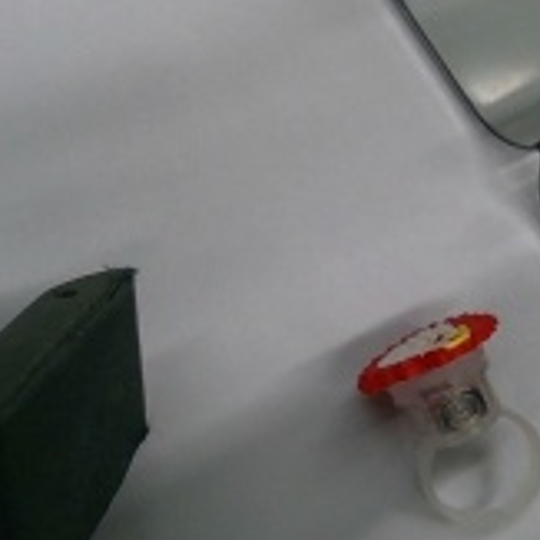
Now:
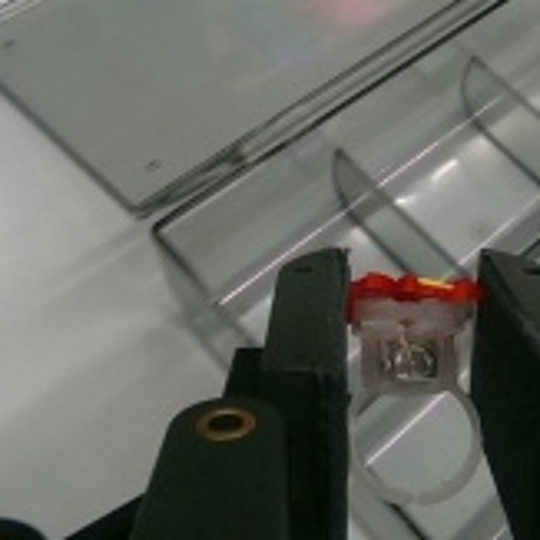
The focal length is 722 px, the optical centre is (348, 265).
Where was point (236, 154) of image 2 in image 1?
out of view
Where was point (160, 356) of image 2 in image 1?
[335, 6]
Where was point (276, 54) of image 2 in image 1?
out of view
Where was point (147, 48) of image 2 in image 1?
out of view
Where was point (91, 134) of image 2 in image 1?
out of view
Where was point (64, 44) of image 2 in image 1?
out of view
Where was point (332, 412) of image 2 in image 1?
on the gripper
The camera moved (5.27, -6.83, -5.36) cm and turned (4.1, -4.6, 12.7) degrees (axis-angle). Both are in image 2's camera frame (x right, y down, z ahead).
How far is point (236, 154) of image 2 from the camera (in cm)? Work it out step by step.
Same point in image 1: out of view, so can't triangulate
Depth ≈ 18.7 cm
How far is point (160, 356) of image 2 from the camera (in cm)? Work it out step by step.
Same point in image 1: (335, 6)
Lens distortion: small
With the camera's turn undone = (335, 6) rotated by (-4.1, 4.6, -12.7) degrees = (342, 65)
Disparity in y = 65 - 356 = -291 px
Pixels from centre = 65 - 265 = -200 px
Depth = (focal length * move down - pixels from centre * move ahead) / disparity = (722 * (-6.83) - (-200) * (-5.36)) / (-291) = (-4931.26 - 1072) / (-291) = -6003.26 / (-291) = 20.6 cm
